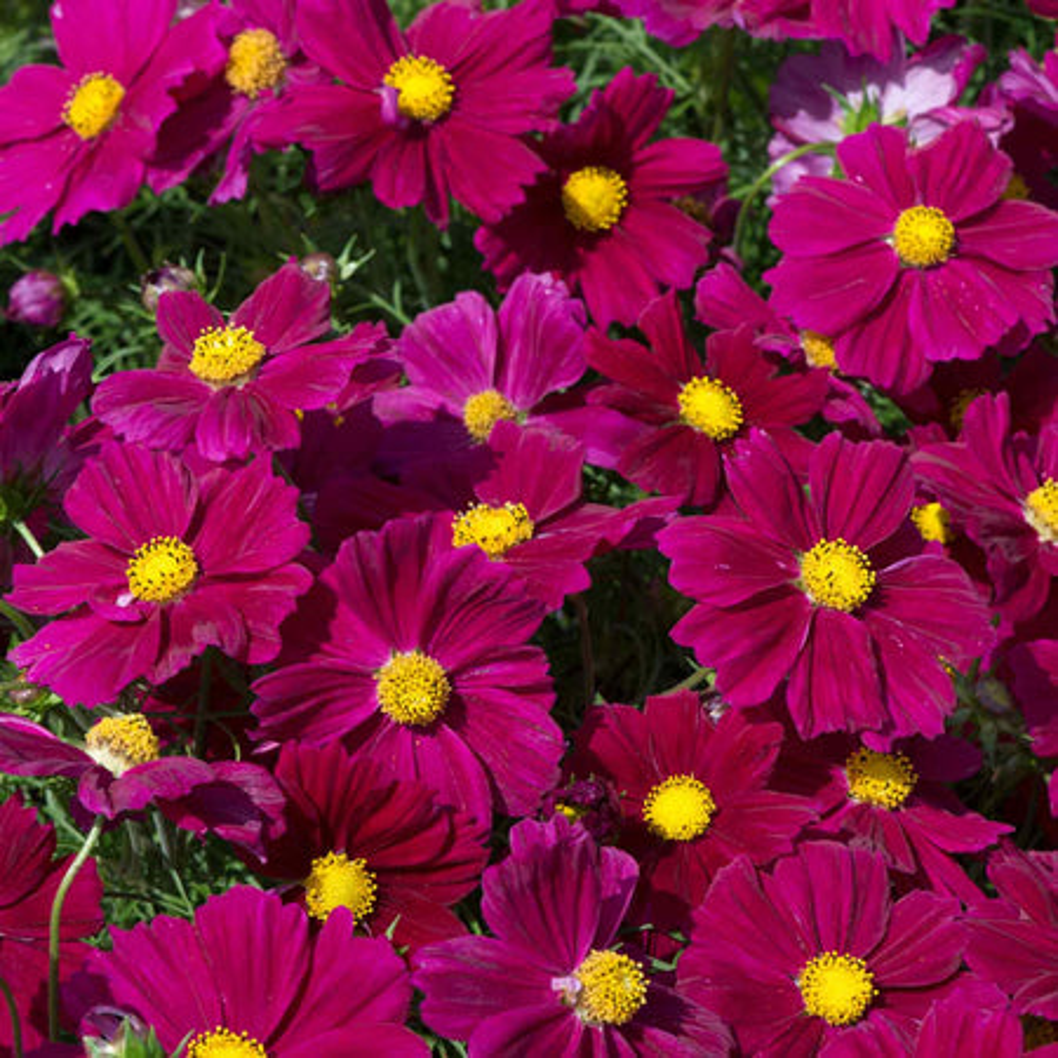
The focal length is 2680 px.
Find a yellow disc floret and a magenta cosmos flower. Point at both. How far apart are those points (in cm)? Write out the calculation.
Yellow disc floret: pixel (492, 527), depth: about 57.3 cm
Magenta cosmos flower: pixel (826, 593), depth: about 56.3 cm
Offset across the image: about 7.2 cm
Depth offset = 57.3 - 56.3 = 1.0 cm
Distance = sqrt(offset across the image^2 + depth offset^2) = sqrt(7.2^2 + 1.0^2) = 7.3 cm
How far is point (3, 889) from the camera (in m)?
0.518
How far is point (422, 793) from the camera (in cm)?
53.0
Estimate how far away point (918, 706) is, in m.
0.547
